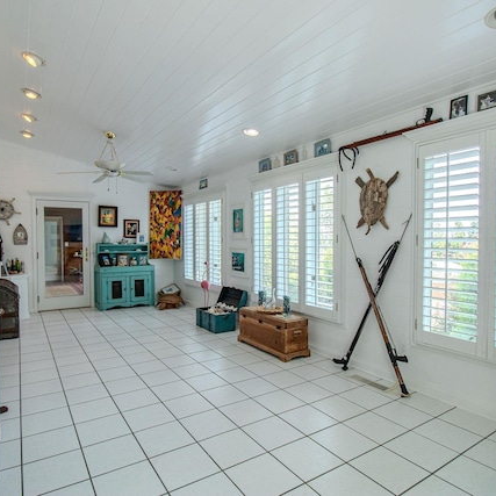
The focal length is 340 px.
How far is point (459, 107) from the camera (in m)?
2.76
